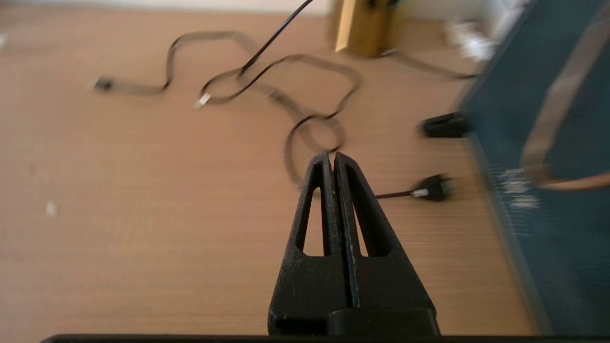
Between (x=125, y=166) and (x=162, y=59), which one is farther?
(x=162, y=59)

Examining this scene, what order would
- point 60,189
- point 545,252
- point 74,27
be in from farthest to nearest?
point 74,27, point 60,189, point 545,252

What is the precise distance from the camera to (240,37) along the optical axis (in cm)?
50.4

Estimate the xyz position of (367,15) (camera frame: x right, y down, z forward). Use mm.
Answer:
(84, -220, 435)

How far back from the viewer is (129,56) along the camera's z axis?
0.466m

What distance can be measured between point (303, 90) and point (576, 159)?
1.046 feet

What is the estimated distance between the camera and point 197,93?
0.433 metres

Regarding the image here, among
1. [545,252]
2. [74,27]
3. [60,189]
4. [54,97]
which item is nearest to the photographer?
[545,252]

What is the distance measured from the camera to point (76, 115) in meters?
0.402

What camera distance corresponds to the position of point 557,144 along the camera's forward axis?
0.274 m

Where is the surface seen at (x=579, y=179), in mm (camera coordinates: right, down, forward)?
(222, 6, 252)

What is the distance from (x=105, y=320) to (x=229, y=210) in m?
0.147

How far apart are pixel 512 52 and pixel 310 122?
0.240 meters

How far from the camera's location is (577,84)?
0.255m

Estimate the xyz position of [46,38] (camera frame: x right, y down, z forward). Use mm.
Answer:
(-402, -207, 477)

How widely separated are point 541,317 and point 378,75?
0.358 m

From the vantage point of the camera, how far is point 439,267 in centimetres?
32.7

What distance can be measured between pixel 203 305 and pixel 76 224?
0.165 m

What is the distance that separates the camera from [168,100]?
1.389 ft

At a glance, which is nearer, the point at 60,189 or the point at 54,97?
the point at 60,189

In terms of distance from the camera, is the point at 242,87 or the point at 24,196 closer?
the point at 24,196

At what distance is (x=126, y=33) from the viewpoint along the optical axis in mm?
493

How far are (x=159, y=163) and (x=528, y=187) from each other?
404mm
